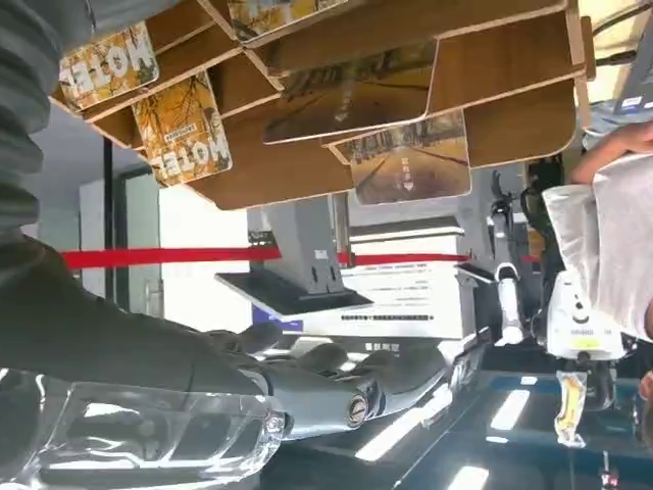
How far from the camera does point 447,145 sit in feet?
0.606

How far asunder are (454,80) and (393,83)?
39 millimetres

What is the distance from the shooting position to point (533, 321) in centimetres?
200.3

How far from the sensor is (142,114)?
214 millimetres

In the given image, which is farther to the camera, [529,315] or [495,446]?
[495,446]

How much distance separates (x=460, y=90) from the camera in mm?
160

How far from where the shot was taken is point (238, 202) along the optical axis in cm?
24.9

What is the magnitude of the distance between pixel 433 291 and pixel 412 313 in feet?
1.409

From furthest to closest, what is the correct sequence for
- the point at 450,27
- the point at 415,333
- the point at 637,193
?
the point at 415,333 > the point at 637,193 > the point at 450,27

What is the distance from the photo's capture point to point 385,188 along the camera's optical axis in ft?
0.668

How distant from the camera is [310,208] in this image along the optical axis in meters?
1.435

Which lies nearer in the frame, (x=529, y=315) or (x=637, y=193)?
(x=637, y=193)

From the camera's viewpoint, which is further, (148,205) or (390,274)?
(390,274)

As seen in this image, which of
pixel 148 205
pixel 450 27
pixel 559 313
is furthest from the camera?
pixel 148 205

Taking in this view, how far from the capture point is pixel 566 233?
0.988 metres

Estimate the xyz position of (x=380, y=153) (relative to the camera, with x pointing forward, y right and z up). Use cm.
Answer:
(19.9, 2.4, 4.1)

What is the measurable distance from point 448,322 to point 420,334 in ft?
1.362

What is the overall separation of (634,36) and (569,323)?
1.695 meters

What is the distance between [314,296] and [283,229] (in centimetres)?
24.8

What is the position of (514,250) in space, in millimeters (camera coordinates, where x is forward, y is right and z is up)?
(1981, 856, -25)

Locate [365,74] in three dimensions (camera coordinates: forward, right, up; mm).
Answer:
(144, 13, 56)

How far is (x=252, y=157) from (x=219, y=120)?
0.054 metres

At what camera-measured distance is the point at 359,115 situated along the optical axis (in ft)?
0.434
